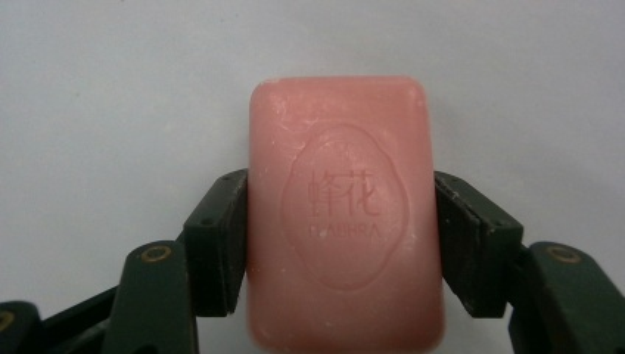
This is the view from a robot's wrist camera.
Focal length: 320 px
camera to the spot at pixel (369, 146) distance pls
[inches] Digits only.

2.9

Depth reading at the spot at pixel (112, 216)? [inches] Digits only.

4.4

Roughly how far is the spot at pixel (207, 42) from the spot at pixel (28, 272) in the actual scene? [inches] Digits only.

4.0

